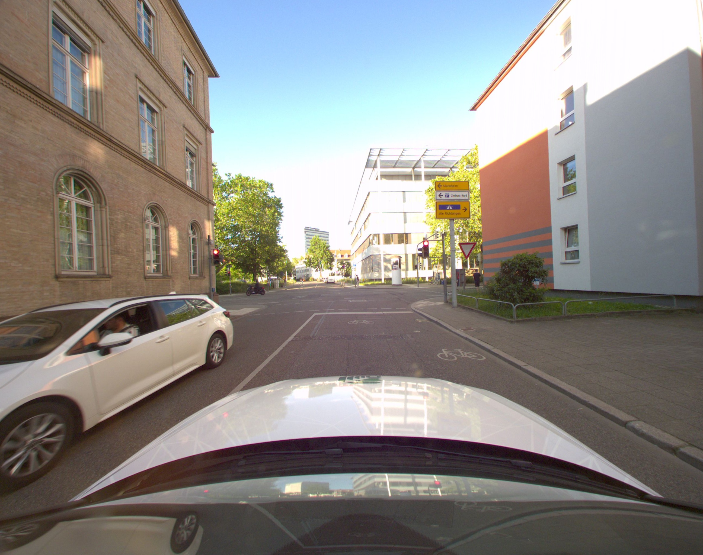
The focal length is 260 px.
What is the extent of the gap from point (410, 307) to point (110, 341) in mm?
11296

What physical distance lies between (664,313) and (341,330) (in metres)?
9.14

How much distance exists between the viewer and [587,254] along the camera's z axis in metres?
10.2

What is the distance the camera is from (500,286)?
30.3 feet

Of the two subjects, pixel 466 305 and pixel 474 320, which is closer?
pixel 474 320

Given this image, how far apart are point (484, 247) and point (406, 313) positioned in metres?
9.11

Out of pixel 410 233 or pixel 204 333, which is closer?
pixel 204 333

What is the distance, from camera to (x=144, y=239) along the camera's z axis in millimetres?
9379

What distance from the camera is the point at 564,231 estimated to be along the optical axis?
11358 millimetres

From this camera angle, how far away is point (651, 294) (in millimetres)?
7670

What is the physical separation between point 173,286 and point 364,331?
8.76 metres

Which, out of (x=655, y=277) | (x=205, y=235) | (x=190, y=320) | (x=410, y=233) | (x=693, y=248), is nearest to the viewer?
(x=190, y=320)

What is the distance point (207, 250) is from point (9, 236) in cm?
907

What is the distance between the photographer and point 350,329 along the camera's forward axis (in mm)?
7691

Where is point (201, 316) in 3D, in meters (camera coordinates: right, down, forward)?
(-2.79, 0.72, 4.72)

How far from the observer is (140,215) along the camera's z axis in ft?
30.5

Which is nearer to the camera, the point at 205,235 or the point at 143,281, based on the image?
the point at 143,281

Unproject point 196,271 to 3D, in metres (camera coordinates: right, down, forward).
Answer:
(-8.30, -0.22, 13.63)

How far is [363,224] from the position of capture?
57.6 m

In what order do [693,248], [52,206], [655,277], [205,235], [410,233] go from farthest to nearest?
[410,233]
[205,235]
[655,277]
[693,248]
[52,206]

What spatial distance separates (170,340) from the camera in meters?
3.74

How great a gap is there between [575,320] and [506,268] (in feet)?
8.83

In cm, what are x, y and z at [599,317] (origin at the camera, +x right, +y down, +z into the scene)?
(682, 114, 737)
